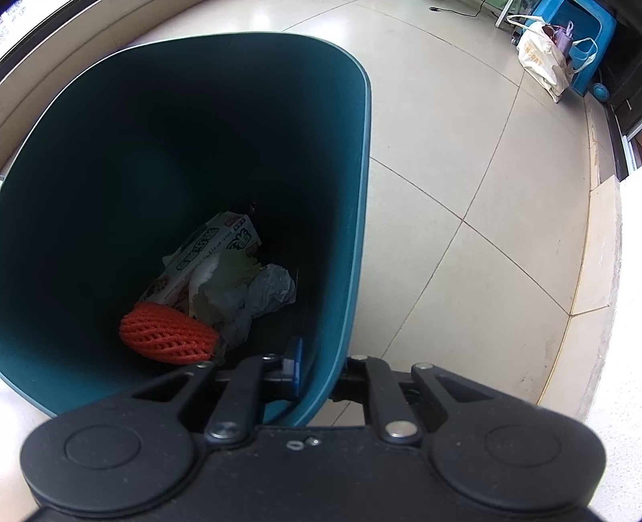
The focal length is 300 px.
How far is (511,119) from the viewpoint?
1.723 feet

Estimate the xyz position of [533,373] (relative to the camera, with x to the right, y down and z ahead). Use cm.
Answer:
(31.5, 15.2, 35.8)

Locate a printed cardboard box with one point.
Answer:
(209, 257)

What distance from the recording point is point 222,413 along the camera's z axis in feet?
0.20

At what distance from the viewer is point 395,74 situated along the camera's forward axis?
0.53m

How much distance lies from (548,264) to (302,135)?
474mm

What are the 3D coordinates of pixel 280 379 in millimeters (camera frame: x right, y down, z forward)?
(-14, 34, 93)

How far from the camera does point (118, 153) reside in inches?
6.59

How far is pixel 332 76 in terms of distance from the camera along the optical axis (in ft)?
0.41

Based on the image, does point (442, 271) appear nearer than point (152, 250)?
No

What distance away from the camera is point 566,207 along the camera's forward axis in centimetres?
46.4

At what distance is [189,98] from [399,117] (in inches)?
16.90

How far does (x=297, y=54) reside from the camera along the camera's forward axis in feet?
0.40

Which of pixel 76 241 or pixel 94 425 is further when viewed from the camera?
pixel 76 241

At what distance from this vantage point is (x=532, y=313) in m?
0.39

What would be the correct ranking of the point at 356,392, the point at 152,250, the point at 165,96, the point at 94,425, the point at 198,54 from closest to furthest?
1. the point at 94,425
2. the point at 356,392
3. the point at 198,54
4. the point at 165,96
5. the point at 152,250

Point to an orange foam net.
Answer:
(168, 337)

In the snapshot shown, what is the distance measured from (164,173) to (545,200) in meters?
0.61

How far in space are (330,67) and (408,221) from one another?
32.0cm
